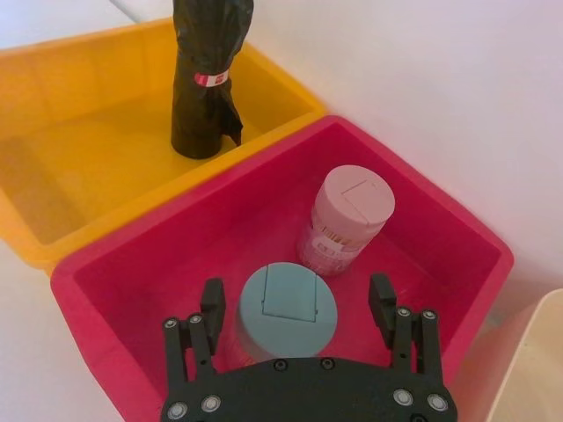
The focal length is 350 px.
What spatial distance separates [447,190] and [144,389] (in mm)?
244

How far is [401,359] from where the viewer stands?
0.128 metres

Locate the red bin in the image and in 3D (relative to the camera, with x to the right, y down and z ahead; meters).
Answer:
(168, 265), at (-0.078, 0.037, 0.235)

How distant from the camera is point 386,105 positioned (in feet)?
0.891

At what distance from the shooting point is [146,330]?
0.222 metres

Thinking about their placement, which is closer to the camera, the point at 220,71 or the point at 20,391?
the point at 20,391

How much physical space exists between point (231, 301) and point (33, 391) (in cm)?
12.2

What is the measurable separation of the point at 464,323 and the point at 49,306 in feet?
0.841

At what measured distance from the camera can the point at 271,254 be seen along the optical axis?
0.892 ft

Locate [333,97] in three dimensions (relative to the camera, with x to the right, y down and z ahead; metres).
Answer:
(0.044, -0.099, 0.301)

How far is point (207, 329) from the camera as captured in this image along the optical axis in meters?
0.144

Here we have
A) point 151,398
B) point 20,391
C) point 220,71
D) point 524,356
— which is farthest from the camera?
point 524,356

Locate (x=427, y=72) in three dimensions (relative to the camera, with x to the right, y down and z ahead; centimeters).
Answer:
(10.1, -9.6, 23.8)

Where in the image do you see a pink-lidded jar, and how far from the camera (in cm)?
[347, 221], 21.4 cm

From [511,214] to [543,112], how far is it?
0.245ft

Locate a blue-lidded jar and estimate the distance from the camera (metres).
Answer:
(289, 308), 0.166 metres

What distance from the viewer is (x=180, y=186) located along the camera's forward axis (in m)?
0.211

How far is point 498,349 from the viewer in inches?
8.39

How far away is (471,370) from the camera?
22.4 cm

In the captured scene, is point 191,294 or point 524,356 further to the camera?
point 524,356
